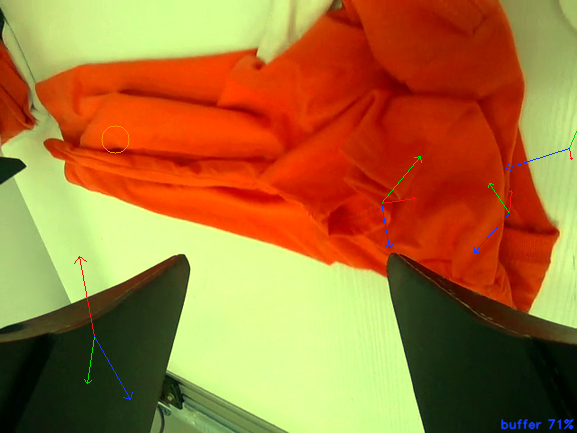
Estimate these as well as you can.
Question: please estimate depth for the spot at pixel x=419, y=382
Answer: ~4.5 inches

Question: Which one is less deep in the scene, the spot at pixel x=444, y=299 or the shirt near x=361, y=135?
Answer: the spot at pixel x=444, y=299

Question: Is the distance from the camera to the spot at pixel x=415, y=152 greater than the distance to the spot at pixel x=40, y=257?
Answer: nope

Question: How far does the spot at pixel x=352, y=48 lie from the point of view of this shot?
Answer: ~8.8 inches

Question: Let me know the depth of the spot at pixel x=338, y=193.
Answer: ~9.9 inches

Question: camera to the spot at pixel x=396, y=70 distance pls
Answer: ~8.1 inches

